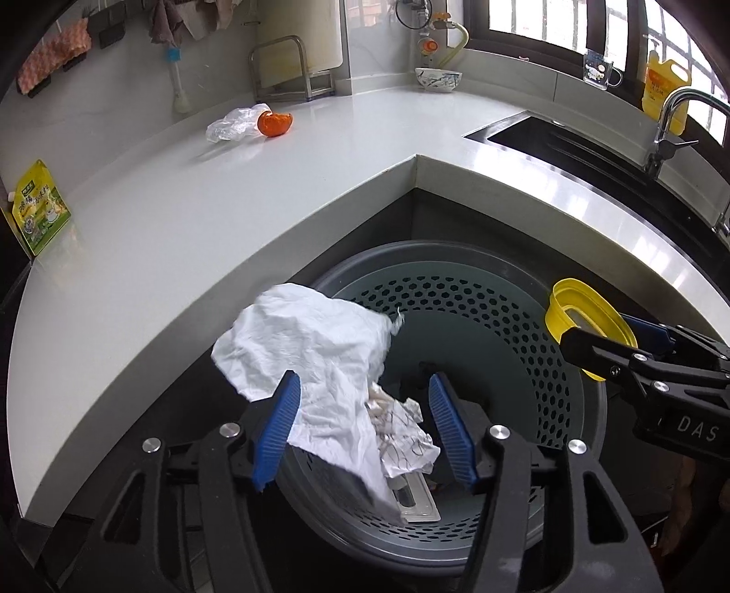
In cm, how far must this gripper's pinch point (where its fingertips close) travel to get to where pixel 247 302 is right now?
9.1

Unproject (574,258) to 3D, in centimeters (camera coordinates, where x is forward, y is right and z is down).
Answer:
(19.0, 18.2, -4.1)

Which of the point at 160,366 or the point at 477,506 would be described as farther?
the point at 477,506

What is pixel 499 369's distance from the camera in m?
0.300

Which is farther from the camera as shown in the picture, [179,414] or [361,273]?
[361,273]

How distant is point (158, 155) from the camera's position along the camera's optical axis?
0.381m

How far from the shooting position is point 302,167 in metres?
0.224

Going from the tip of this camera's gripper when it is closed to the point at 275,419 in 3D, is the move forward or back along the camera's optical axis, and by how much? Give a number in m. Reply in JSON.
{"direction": "back", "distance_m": 0.046}

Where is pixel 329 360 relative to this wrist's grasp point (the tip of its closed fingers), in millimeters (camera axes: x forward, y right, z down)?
(13, -18, -7)

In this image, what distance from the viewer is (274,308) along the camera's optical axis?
152 mm

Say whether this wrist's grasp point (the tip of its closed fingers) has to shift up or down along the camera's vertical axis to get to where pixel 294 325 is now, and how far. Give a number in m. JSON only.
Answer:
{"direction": "up", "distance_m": 0.025}

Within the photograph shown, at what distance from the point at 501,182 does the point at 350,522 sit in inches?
10.83

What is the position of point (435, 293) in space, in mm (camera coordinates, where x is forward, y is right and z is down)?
(289, 74, -13)

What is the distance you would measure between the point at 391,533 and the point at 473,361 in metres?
0.237

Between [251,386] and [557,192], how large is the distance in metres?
0.279

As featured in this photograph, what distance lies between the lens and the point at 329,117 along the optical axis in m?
0.351

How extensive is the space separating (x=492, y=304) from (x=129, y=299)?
318mm

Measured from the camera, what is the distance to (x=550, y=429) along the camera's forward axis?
201mm

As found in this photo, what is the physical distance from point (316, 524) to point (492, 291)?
0.817 feet

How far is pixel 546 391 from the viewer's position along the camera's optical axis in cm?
22.4

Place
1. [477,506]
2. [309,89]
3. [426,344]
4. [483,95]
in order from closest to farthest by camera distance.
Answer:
[477,506] < [426,344] < [309,89] < [483,95]

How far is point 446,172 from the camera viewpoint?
0.745ft

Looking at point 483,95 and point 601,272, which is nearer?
point 601,272

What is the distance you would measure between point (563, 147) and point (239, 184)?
2.114 ft

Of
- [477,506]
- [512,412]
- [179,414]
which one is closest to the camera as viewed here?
[179,414]

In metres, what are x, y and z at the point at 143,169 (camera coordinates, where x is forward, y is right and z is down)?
(0.345, -0.409, -0.253)

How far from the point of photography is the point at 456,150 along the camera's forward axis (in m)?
0.241
